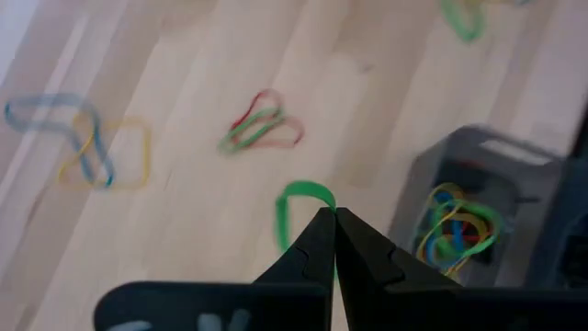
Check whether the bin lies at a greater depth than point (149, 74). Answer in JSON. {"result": false}
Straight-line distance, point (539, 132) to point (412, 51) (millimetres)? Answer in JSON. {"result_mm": 165}
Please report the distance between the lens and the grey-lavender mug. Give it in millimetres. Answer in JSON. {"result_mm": null}
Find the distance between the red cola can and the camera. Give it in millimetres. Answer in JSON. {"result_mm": null}
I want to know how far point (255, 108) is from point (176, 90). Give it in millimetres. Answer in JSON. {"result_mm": 90}
